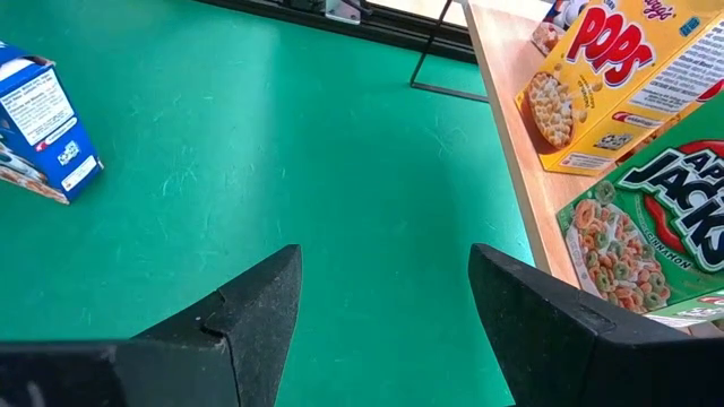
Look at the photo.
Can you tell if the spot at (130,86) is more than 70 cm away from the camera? nope
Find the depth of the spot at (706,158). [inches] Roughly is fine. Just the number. 6
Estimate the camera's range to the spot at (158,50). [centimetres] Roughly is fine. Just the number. 42
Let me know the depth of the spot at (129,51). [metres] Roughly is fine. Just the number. 0.41
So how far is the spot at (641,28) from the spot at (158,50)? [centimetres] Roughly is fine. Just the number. 45
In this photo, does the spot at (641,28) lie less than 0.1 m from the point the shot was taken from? nope
